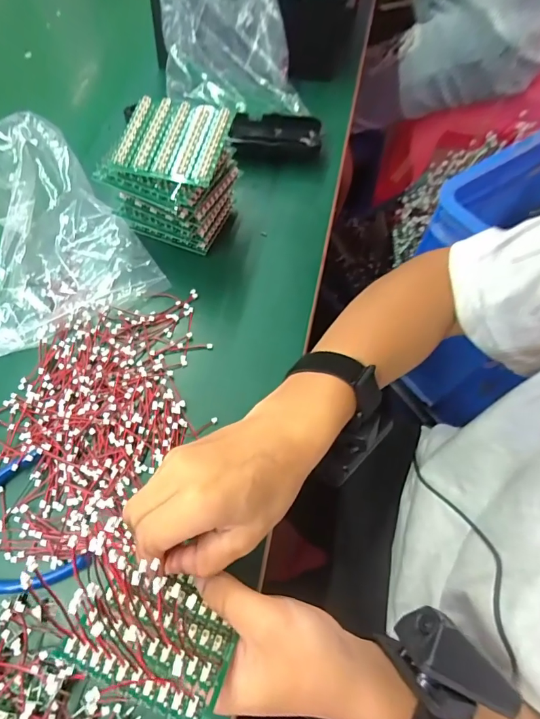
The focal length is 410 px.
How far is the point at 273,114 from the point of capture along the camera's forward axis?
51.9cm

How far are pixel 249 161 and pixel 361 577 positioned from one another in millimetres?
490

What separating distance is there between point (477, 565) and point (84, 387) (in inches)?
14.37

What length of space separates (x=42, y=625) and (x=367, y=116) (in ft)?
3.718

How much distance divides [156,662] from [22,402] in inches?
9.50

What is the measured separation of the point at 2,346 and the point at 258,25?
464 millimetres

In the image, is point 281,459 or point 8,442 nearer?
point 281,459

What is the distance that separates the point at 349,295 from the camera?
90.3cm

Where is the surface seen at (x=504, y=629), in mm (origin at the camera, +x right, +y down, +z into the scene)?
(162, 194, 302)

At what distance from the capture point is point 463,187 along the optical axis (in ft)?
1.885

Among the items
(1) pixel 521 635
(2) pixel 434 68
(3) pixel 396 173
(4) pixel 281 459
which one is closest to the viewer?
(4) pixel 281 459

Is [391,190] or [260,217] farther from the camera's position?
[391,190]

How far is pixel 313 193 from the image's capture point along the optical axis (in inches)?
19.43

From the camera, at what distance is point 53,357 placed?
351mm

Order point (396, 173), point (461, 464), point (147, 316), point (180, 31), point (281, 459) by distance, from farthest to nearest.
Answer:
point (396, 173)
point (180, 31)
point (461, 464)
point (147, 316)
point (281, 459)

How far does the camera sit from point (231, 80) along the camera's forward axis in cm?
52.5

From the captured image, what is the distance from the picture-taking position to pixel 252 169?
0.497 metres

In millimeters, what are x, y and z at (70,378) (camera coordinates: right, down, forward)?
(-181, 18, 344)

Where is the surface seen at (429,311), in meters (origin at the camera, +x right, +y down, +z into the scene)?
(0.121, -0.035, 0.358)

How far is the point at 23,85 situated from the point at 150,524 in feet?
4.429

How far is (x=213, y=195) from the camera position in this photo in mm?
399

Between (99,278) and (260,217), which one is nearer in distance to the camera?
(99,278)

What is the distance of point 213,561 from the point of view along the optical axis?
225mm
